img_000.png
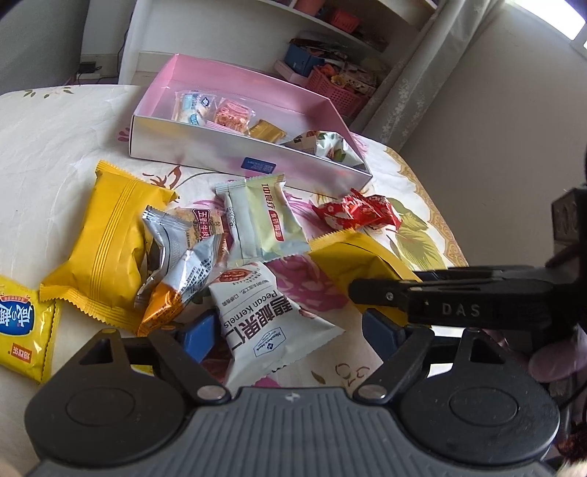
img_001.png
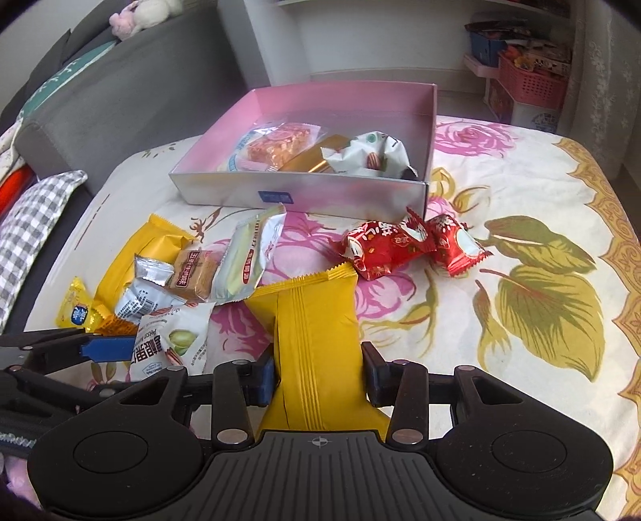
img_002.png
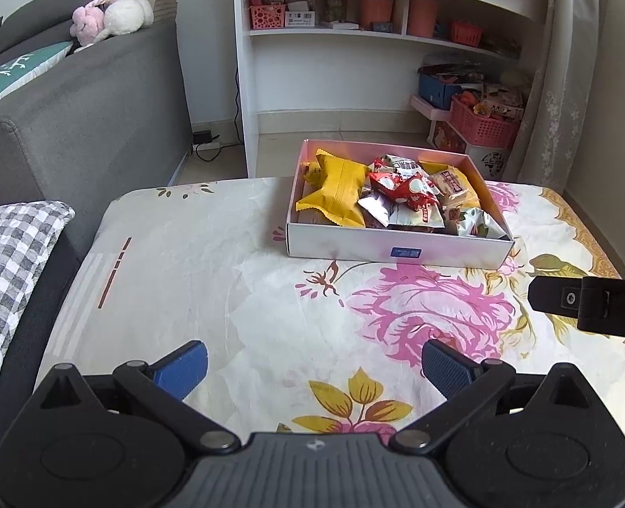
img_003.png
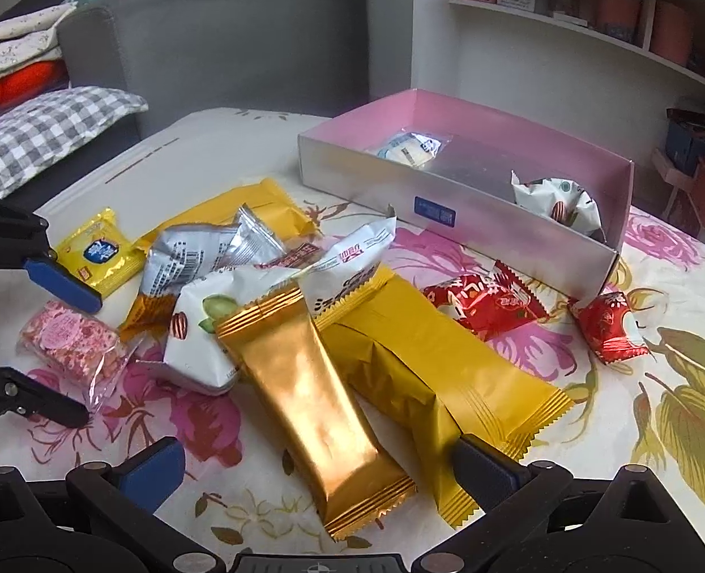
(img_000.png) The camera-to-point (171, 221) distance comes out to 6 inches.
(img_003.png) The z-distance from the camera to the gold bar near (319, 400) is 6 inches.
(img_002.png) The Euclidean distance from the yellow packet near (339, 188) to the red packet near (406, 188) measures 3 inches.
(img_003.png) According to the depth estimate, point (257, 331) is 7 inches from the camera.
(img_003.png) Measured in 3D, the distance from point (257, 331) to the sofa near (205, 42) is 25 inches.
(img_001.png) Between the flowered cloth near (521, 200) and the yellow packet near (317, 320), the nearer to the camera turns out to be the yellow packet.
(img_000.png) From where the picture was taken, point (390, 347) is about 4 inches away.
